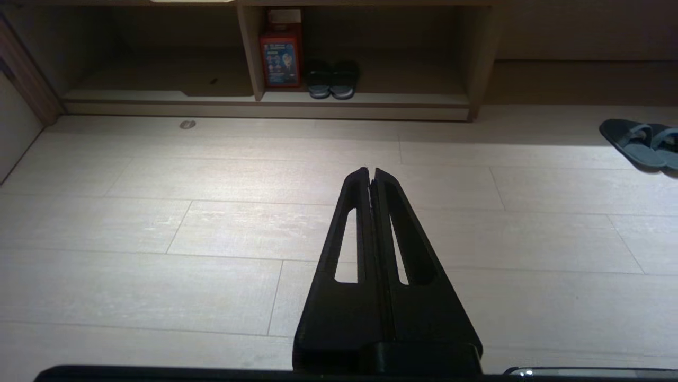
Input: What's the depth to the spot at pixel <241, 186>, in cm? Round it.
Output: The spot at pixel <241, 186> sits about 108 cm away.
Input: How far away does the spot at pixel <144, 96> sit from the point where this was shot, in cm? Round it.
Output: Close to 135 cm.
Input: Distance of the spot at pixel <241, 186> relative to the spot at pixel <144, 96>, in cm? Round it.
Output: ~64 cm
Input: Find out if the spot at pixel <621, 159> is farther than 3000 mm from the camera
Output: no
